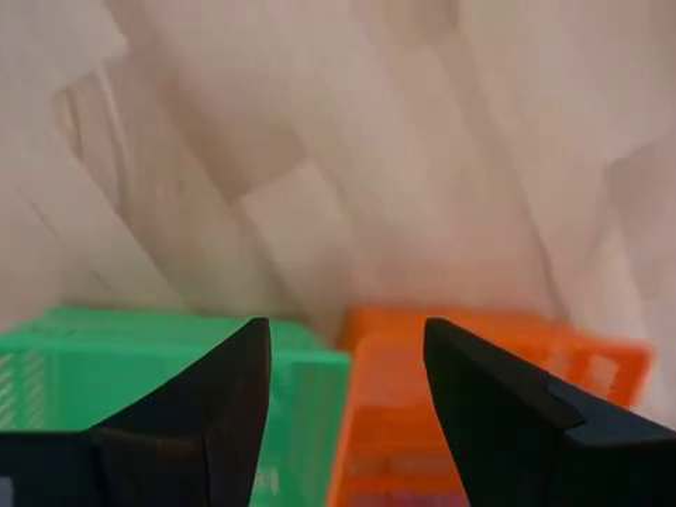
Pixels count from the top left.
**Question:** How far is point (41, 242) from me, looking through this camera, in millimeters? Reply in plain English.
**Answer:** About 200 millimetres from the camera.

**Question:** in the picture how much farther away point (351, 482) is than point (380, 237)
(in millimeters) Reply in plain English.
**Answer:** Just about 37 millimetres.

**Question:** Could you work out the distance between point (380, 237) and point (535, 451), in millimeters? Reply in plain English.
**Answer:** 173 millimetres

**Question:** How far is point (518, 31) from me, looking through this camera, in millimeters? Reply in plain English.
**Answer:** Point (518, 31) sits about 220 millimetres away.

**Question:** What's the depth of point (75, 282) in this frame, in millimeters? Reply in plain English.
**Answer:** About 208 millimetres.

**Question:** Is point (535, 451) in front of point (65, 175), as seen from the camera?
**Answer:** Yes.

